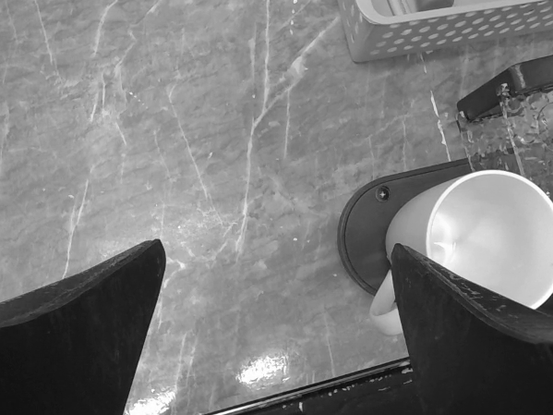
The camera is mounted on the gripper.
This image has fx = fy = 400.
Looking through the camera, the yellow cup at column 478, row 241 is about 11.0 inches away.
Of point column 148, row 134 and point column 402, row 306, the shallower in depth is point column 402, row 306.
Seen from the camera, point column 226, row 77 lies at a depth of 13.4 inches.
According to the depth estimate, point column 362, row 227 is 12.1 inches from the camera.
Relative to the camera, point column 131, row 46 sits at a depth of 13.3 inches.
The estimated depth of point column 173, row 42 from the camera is 13.4 inches.
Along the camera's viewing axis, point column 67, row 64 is 13.2 inches out.
